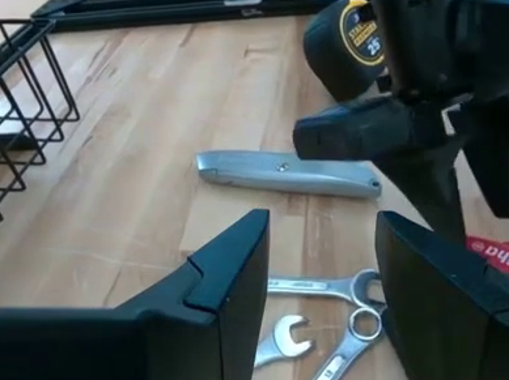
Depth relative to the camera, the wrenches near (x=284, y=342) vs the yellow-black tape measure near (x=351, y=35): closer or farther? Answer: Closer
Up or down in the image: which way must the grey utility knife near (x=287, y=173) move to reach the wrenches near (x=284, y=342)? Answer: Down
Does the wrenches near (x=284, y=342) lie to the right of the claw here? True or false? Answer: False
To avoid a collision with the yellow-black tape measure near (x=351, y=35), should the gripper sidestep left or right? Answer: Left
